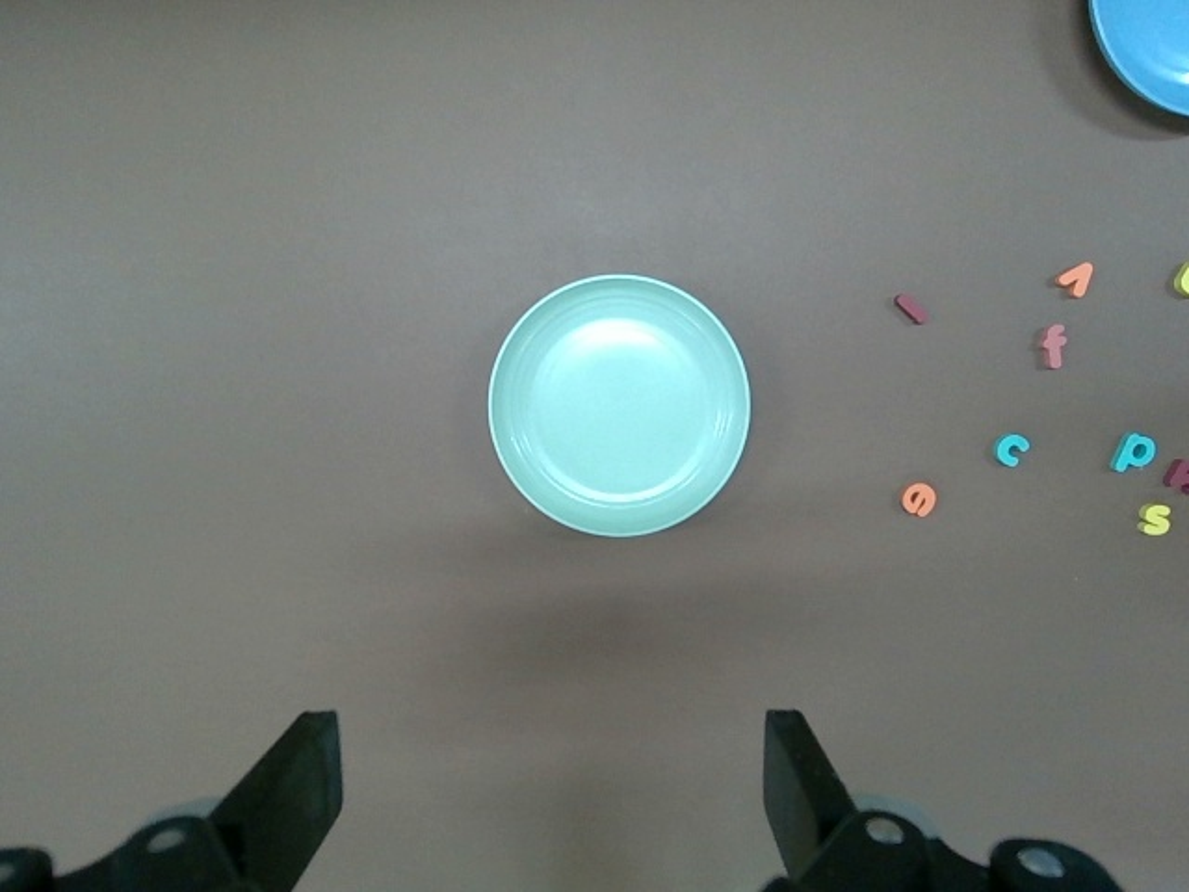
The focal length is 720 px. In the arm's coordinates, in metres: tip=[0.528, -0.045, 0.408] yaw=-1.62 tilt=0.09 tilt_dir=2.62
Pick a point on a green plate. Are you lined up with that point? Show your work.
Green plate: at (619, 404)
Going straight down, the gripper lands at: (608, 446)
Error right in the image ~ 0.009 m
Error up in the image ~ 0.033 m
Image right, in the arm's axes = (cos(yaw), sin(yaw)) = (cos(-1.62), sin(-1.62)) = (-0.049, -0.999)
Image up, in the arm's axes = (-sin(yaw), cos(yaw)) = (0.999, -0.049)
Move = error right * image right + error up * image up = 0.009 * (-0.049, -0.999) + 0.033 * (0.999, -0.049) = (0.033, -0.011) m
Target = tip + move = (0.528, -0.045) + (0.033, -0.011) = (0.561, -0.056) m
Distance to move = sqrt(0.033**2 + (-0.011)**2) = 0.035 m
Lined up (within 0.02 m)? 0.035 >= 0.02, so no
